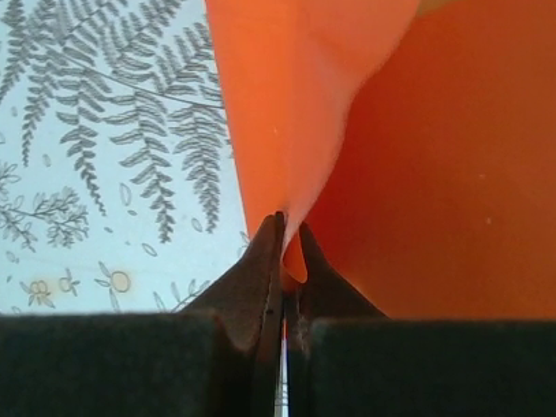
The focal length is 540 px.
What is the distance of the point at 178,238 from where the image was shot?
19.3cm

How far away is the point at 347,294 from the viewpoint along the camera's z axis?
3.67 inches

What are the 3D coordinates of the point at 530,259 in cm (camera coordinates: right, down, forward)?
(6.9, 1.4, 14.5)

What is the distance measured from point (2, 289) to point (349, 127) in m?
0.167

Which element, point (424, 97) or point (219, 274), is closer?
point (424, 97)

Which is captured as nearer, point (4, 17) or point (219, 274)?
point (219, 274)

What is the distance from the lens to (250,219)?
7.06 inches

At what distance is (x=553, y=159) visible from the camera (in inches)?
5.41

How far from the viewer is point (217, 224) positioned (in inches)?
7.31

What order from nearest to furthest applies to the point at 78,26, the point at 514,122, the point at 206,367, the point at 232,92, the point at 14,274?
the point at 206,367 → the point at 514,122 → the point at 232,92 → the point at 78,26 → the point at 14,274

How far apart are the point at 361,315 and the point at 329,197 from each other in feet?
0.279

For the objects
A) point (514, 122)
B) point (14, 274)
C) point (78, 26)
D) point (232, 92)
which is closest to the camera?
point (514, 122)

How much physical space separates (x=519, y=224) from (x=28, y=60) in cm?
18.9

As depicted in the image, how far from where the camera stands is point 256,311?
8.5cm

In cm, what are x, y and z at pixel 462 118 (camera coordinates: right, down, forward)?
(5.1, -2.5, 14.5)

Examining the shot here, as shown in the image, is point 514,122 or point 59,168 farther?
point 59,168

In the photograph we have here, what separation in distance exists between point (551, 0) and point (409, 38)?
1.47 inches

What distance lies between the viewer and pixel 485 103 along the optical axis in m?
0.142

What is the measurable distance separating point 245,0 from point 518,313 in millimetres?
125

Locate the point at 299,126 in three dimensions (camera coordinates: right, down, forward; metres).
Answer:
(0.007, -0.026, 0.166)

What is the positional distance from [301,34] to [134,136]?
0.238 feet

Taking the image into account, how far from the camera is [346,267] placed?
0.168 meters

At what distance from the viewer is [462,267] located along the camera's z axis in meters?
0.153
